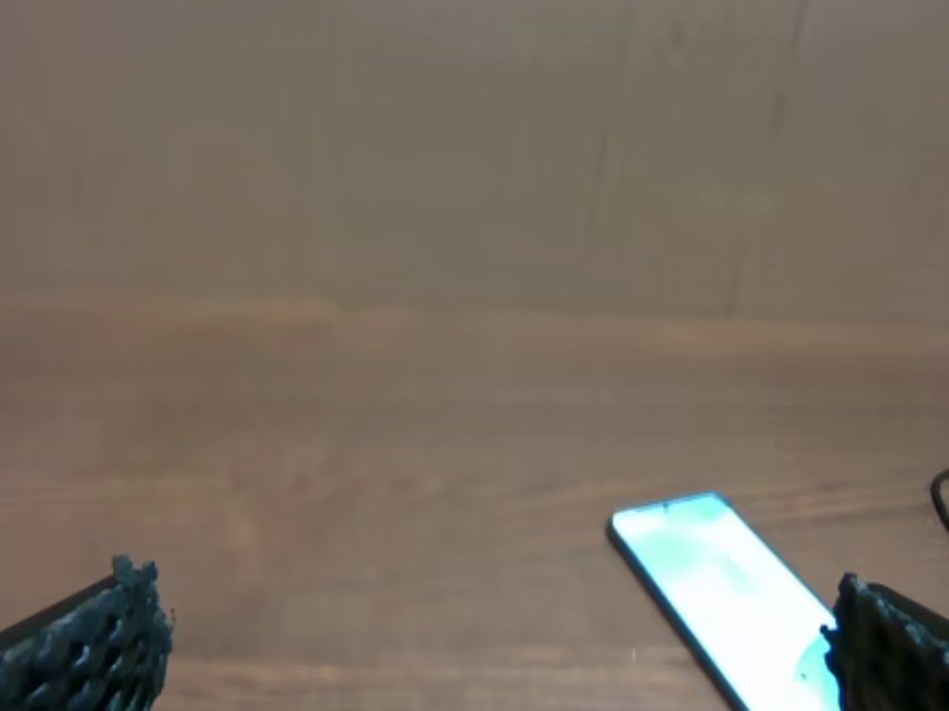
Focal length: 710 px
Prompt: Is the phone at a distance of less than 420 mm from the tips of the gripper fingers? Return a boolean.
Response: True

